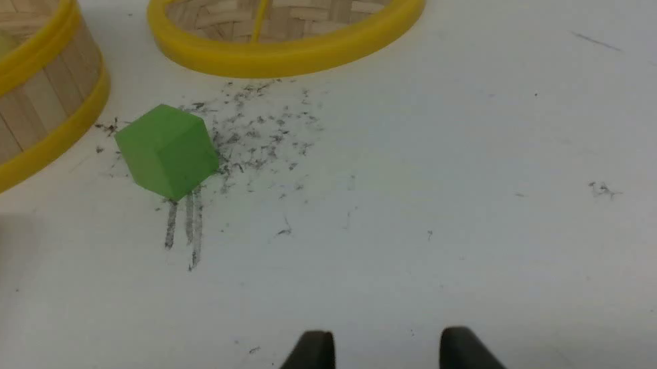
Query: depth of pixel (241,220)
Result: Estimated at 31.8 cm.
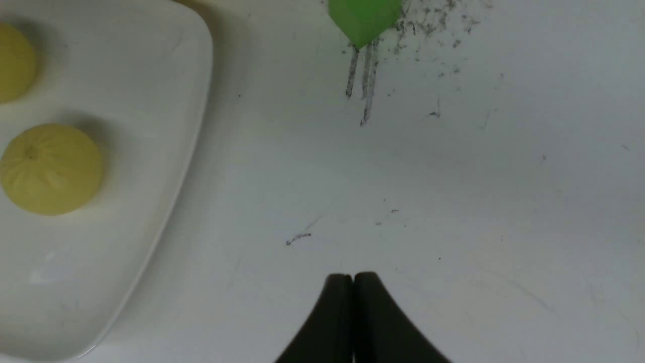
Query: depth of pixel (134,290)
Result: Estimated at 27.8 cm.
